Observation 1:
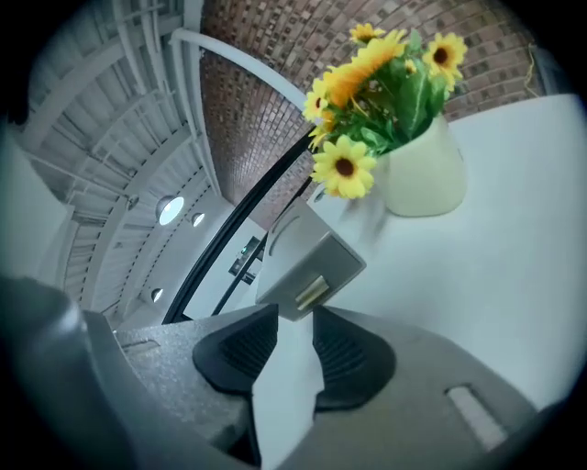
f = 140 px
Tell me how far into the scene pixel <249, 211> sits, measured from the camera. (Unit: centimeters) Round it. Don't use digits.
seventy-three centimetres
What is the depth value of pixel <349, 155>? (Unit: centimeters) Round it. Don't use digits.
seven centimetres
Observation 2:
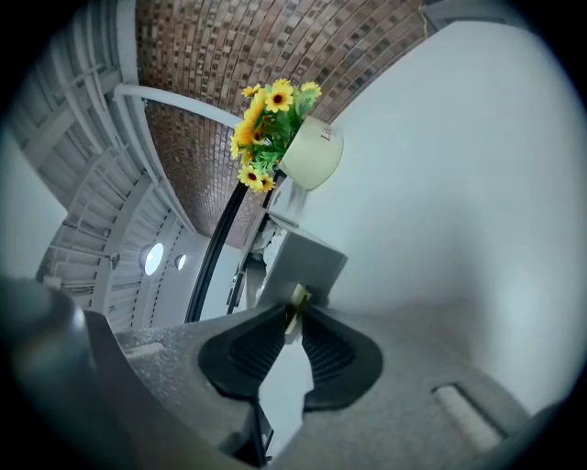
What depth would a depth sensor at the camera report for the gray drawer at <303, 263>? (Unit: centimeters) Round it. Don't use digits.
eleven centimetres
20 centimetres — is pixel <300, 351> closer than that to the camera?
yes
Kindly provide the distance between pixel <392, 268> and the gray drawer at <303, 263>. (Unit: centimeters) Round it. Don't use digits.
seven centimetres
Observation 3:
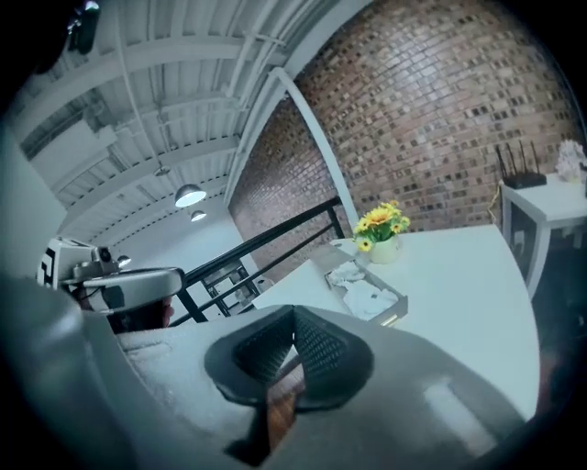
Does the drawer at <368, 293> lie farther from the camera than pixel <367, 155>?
no
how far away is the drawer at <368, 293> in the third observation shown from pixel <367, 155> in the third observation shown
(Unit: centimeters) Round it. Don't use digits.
one hundred thirteen centimetres
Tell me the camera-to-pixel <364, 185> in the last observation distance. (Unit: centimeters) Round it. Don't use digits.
one hundred thirteen centimetres
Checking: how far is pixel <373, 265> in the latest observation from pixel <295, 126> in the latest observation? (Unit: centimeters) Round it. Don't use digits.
one hundred sixty-four centimetres
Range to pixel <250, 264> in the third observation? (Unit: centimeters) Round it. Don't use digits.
five hundred forty-seven centimetres
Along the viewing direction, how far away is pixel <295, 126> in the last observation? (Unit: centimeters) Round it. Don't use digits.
one hundred thirty-five centimetres
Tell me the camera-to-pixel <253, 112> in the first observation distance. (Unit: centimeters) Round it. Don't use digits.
one hundred three centimetres
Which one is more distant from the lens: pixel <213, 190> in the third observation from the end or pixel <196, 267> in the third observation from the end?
pixel <213, 190> in the third observation from the end
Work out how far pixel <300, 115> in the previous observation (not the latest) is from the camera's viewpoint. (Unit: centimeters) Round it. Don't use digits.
seventeen centimetres
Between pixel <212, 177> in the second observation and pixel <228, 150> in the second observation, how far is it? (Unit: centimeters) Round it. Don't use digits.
sixty-two centimetres
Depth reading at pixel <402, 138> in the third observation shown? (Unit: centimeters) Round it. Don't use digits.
seventy-two centimetres
